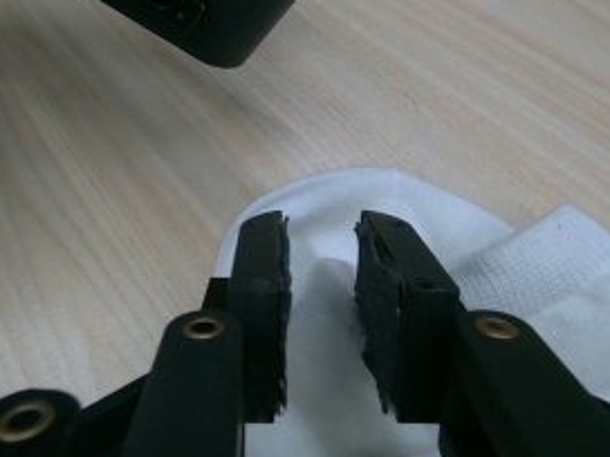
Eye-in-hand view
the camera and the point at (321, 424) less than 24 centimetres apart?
yes
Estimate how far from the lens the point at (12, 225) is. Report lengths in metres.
About 0.132 metres.
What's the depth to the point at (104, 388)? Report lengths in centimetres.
Around 11.2 centimetres.
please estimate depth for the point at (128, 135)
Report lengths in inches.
Roughly 5.7 inches.
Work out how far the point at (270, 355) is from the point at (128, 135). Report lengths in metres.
Just about 0.100 metres.
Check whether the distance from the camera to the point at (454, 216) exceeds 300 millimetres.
no
